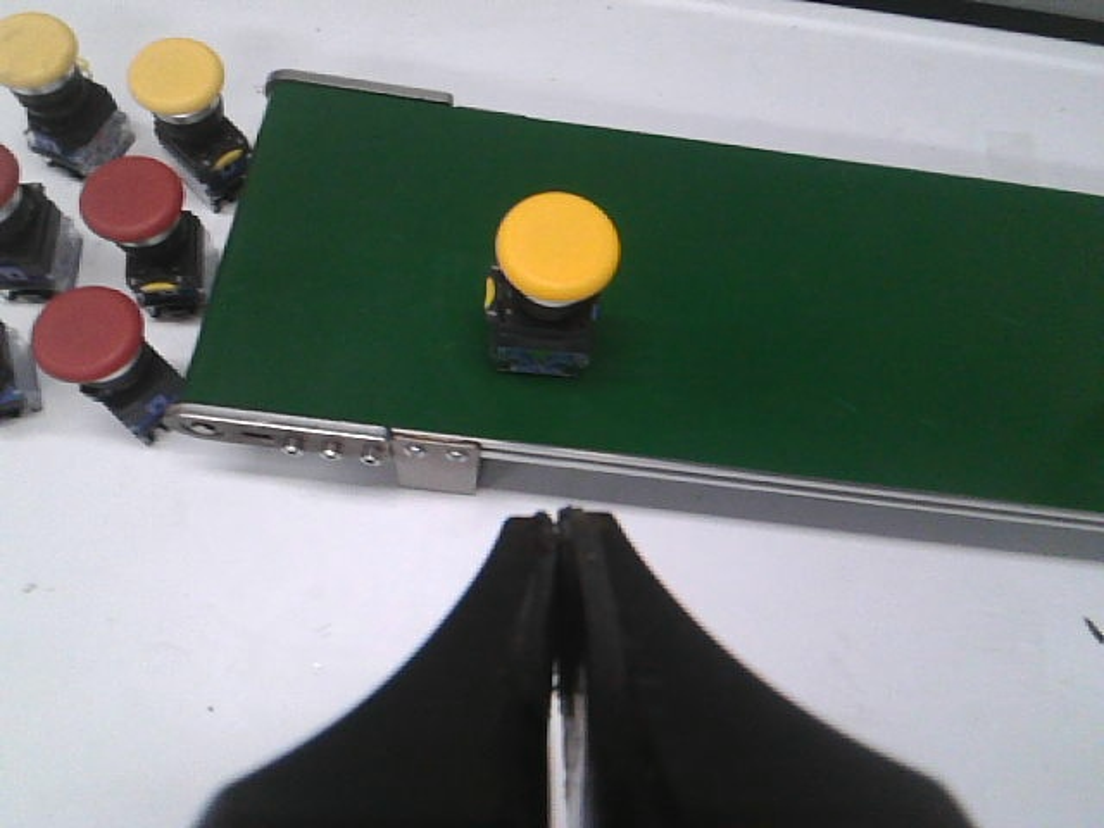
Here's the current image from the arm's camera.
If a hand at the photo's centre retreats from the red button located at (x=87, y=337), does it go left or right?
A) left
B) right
B) right
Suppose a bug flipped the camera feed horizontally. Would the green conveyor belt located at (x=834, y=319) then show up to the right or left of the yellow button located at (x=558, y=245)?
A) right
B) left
B) left
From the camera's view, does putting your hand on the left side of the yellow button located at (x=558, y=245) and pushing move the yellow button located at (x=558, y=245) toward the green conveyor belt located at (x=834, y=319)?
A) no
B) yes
B) yes
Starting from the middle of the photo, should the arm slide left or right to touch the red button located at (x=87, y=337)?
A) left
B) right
A) left
